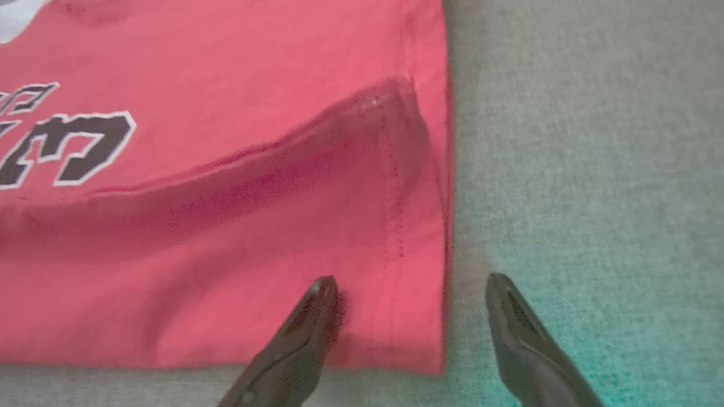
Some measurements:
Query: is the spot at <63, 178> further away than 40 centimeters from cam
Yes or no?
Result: No
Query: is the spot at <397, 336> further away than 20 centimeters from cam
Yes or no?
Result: No
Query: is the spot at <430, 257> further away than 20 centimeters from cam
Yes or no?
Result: No
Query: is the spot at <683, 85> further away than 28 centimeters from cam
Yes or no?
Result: No
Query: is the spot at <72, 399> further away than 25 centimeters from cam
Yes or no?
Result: No
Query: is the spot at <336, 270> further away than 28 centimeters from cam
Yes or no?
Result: No
